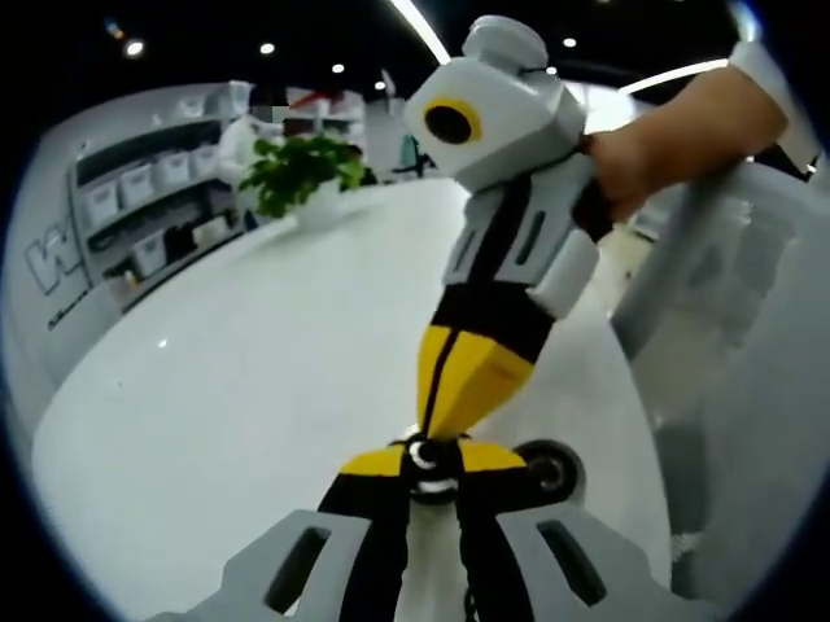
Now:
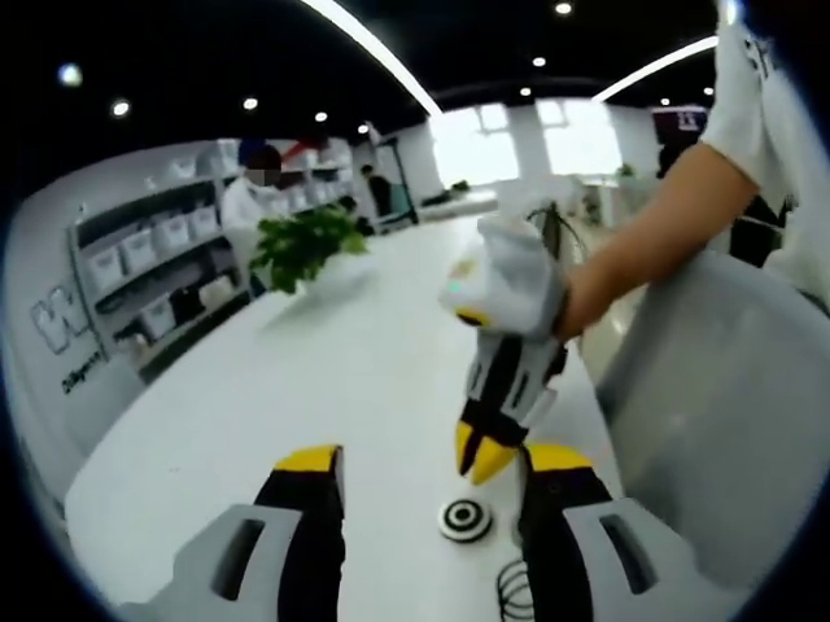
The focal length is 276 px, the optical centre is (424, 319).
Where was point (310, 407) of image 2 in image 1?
[267, 315]
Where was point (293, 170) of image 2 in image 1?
[303, 117]
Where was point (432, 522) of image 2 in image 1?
hidden
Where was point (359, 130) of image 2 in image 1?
[376, 86]
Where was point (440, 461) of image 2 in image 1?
[404, 378]
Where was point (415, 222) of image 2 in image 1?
[421, 176]
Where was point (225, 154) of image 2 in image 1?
[235, 96]
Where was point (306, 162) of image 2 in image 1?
[318, 111]
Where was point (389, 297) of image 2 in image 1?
[380, 225]
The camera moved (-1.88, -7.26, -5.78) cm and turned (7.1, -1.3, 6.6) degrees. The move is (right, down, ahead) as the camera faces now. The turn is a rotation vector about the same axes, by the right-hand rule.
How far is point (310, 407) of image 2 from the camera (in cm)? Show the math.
In image 1: (267, 315)
Lens distortion: too large to triangulate
Depth ≈ 35.8 cm
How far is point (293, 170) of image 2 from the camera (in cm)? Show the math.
In image 1: (303, 117)
Lens distortion: too large to triangulate
Depth ≈ 261.0 cm
